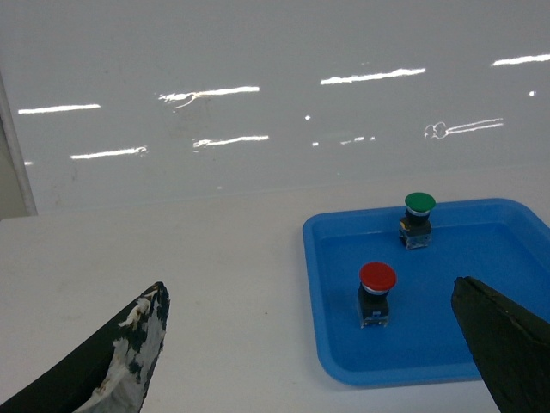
- For the red button at (x=377, y=293) and point (x=454, y=53), which is farther from the camera?
- Point (x=454, y=53).
- does the blue box at (x=344, y=336) exceed 20 centimeters in distance from the camera
- Yes.
- what is distance of point (x=204, y=267) to the camera
Round it.
- Around 51 centimeters.
- how much further back is point (x=4, y=51) compared to point (x=349, y=313)
Round it.
- Around 19 centimeters.
- depth of point (x=334, y=108)
Round it.
- Around 63 centimeters.
- the depth at point (x=110, y=108)? Round it.
- Around 63 centimeters.
